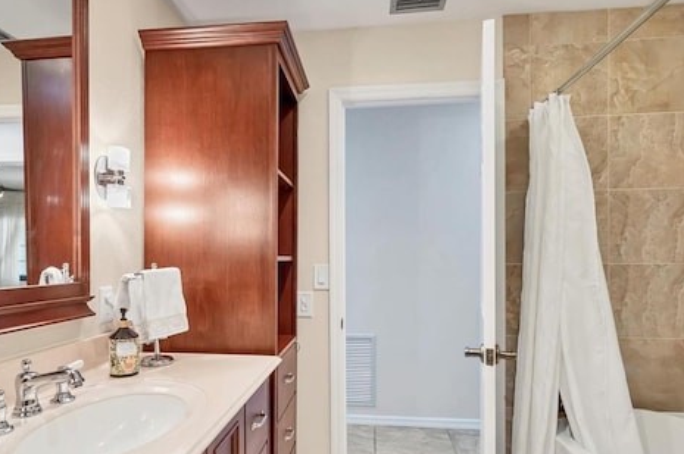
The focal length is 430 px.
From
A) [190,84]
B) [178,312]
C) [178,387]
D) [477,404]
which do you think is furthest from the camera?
[477,404]

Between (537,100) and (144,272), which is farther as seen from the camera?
(537,100)

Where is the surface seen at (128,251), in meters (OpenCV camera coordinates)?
(-0.83, 0.10, 1.62)

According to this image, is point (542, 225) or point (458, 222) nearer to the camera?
point (542, 225)

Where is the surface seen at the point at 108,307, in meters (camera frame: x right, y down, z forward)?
(-0.83, 0.29, 1.46)

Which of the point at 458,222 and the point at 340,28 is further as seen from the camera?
the point at 458,222

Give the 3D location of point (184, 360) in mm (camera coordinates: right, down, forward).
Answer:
(-589, 500, 1544)

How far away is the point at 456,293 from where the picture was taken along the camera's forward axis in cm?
315

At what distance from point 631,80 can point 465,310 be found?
165 cm

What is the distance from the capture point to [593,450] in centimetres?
175

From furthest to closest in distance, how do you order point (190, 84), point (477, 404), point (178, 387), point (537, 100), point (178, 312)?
point (477, 404)
point (537, 100)
point (190, 84)
point (178, 312)
point (178, 387)

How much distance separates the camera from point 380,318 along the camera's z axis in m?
3.19

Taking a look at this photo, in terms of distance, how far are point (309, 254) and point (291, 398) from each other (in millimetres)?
721

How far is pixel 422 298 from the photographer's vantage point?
316 cm

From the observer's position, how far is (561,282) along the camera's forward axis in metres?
1.86

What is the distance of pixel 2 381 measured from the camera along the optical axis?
3.22 ft

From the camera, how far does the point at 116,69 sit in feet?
5.22

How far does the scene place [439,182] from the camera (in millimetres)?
3206

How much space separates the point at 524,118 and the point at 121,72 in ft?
5.97

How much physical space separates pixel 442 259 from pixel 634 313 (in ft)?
4.06

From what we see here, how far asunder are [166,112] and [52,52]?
1.71 ft

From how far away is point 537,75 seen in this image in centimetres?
227

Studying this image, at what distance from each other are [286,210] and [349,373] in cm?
153
